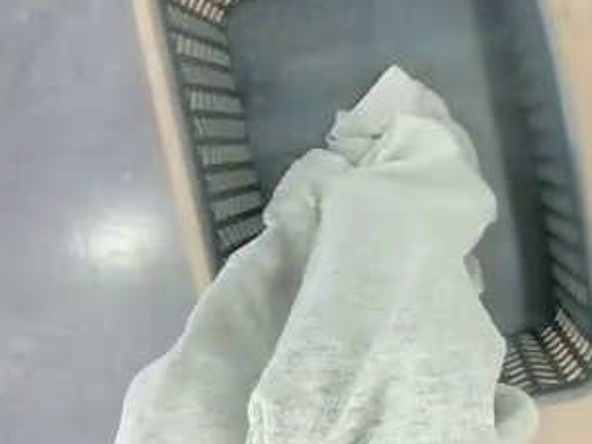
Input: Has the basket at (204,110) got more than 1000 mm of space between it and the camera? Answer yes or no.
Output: no
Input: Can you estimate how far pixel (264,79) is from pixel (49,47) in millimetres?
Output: around 1148 mm
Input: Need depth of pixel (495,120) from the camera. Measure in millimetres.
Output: around 492 mm
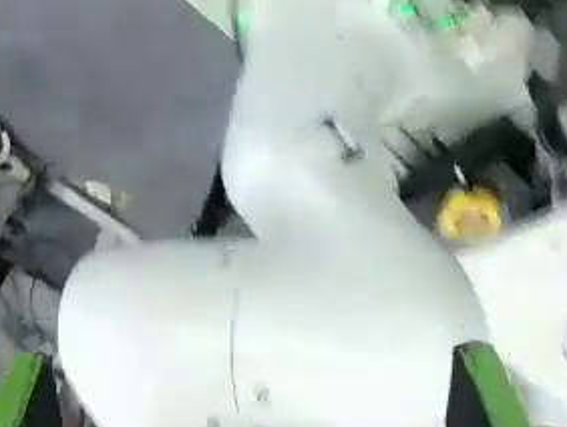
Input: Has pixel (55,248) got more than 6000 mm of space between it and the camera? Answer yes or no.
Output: no
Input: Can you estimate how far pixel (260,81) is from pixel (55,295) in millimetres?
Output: around 2753 mm
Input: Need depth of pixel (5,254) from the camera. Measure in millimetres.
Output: around 2861 mm
